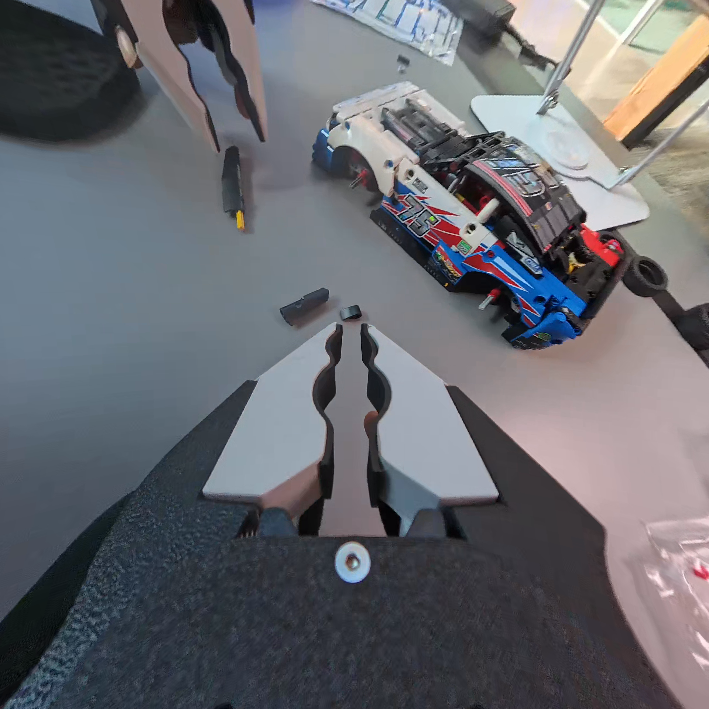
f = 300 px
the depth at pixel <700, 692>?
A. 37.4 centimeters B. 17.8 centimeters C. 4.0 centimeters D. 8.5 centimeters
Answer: B
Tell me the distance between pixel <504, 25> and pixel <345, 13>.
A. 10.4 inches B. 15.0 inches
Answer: A
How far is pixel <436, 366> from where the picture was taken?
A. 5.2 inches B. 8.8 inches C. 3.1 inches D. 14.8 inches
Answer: B
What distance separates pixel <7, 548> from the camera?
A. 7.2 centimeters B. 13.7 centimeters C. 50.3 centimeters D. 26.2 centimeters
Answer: B
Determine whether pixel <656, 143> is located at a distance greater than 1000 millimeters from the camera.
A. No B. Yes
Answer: B
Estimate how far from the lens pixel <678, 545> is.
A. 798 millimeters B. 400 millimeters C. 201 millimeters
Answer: C
